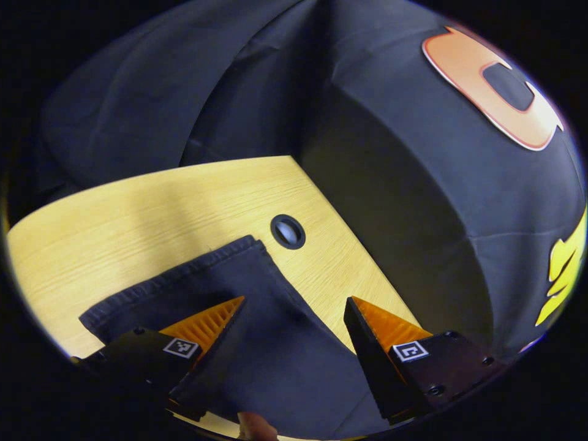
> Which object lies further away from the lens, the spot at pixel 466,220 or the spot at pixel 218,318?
The spot at pixel 466,220
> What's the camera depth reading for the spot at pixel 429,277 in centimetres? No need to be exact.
33 centimetres
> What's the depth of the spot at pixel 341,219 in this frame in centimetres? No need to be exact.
39 centimetres
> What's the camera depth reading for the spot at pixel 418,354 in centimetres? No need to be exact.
5 centimetres
